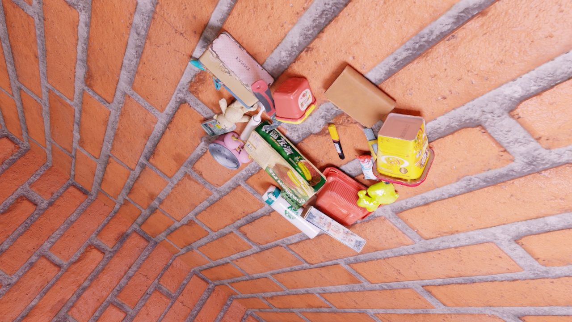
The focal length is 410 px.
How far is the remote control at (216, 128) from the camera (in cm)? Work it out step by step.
Opposite edges: (206, 133), (235, 124)
True span across the line of sight ≈ 9.2 cm
Span in pixels = √((235 − 206)² + (133 − 124)²) = 30 px
Depth = focal length × true span / span in pixels = 410 × 9.2 / 30 = 125.7 cm
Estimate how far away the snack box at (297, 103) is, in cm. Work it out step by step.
Opposite edges: (294, 77), (294, 123)
True span across the line of sight ≈ 10.6 cm
Span in pixels = 123 − 77 = 46 px
Depth = focal length × true span / span in pixels = 410 × 10.6 / 46 = 94.5 cm
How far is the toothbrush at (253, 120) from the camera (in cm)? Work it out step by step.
Opposite edges: (263, 106), (242, 141)
True span across the line of sight ≈ 11.1 cm
Span in pixels = √((263 − 242)² + (141 − 106)²) = 41 px
Depth = focal length × true span / span in pixels = 410 × 11.1 / 41 = 111.0 cm
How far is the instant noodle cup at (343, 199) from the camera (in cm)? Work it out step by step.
Opposite edges: (324, 184), (370, 214)
True span across the line of sight ≈ 15.5 cm
Span in pixels = √((370 − 324)² + (214 − 184)²) = 55 px
Depth = focal length × true span / span in pixels = 410 × 15.5 / 55 = 115.5 cm
